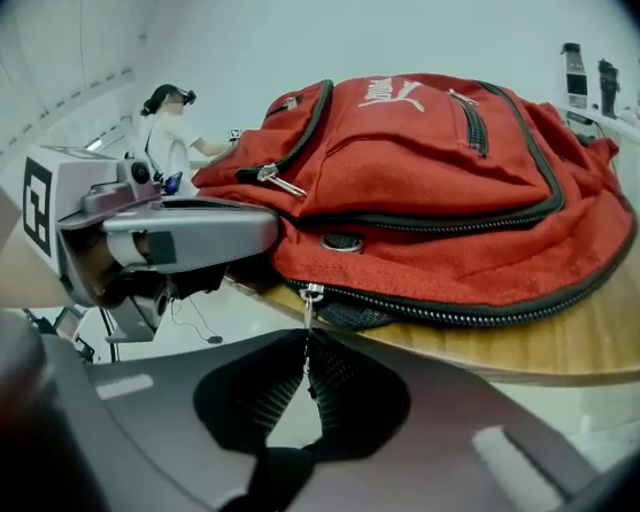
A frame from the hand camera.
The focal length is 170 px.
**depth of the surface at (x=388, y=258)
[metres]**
0.11 m

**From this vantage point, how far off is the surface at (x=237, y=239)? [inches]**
4 in

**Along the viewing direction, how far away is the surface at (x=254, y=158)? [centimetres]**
13 cm

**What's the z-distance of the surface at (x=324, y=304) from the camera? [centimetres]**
12 cm

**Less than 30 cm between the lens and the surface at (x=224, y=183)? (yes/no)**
yes

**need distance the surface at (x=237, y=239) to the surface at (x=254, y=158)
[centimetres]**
9 cm

